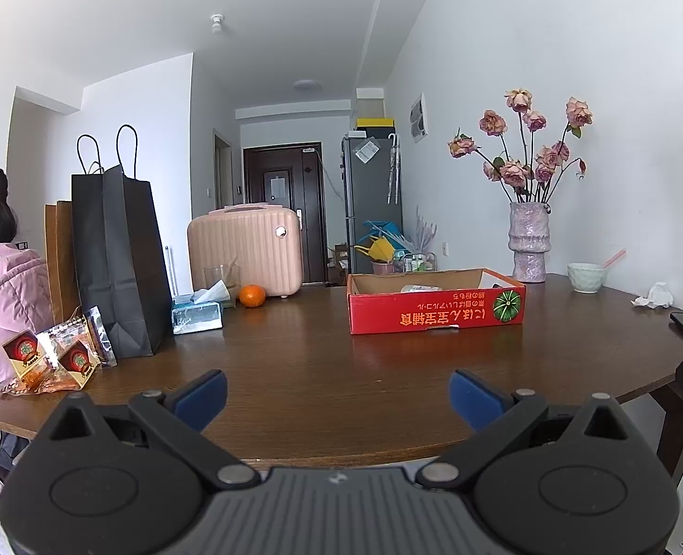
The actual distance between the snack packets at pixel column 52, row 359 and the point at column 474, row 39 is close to 203.8 centimeters.
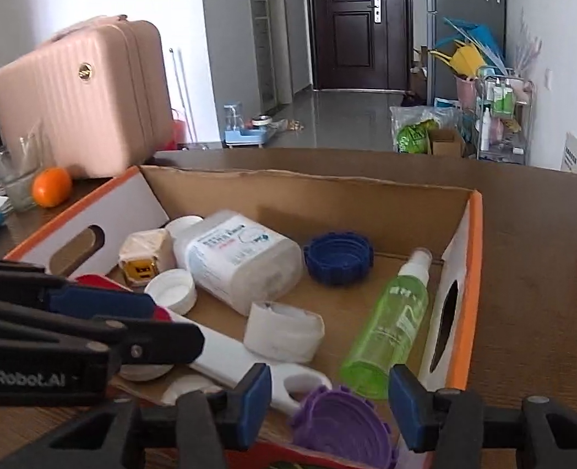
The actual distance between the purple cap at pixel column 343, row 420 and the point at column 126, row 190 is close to 32.7 centimeters.
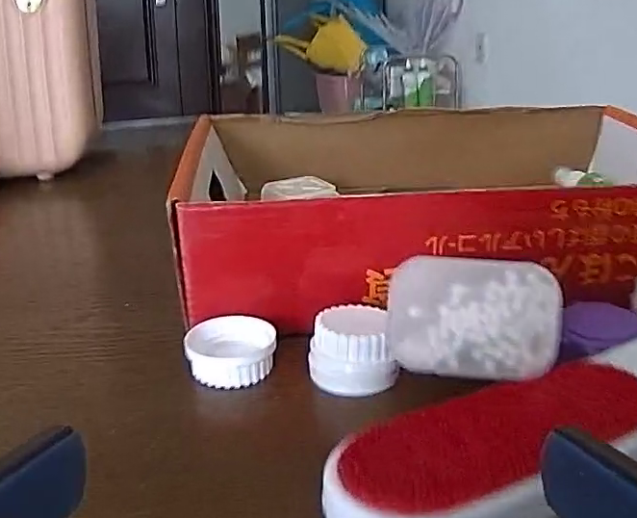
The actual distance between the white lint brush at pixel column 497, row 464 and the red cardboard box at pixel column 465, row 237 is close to 15.0 centimeters.
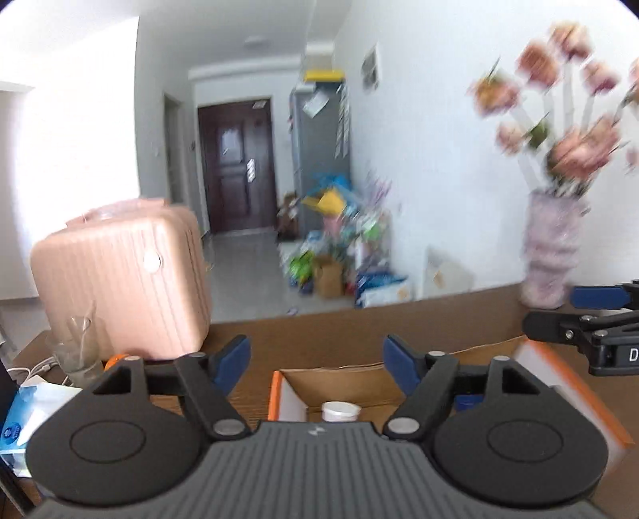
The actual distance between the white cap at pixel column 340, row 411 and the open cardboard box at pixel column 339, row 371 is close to 4.6 centimeters.
